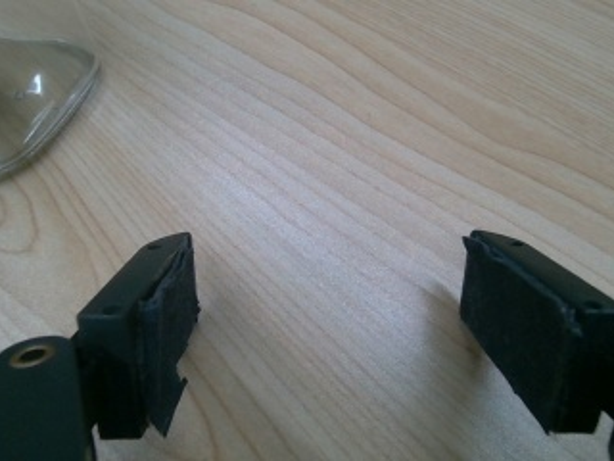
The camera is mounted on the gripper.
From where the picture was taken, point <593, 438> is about 8.5 cm away.
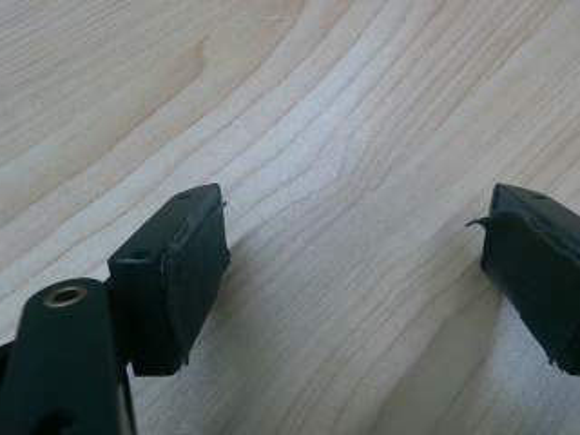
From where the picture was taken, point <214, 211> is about 8.9 cm away.
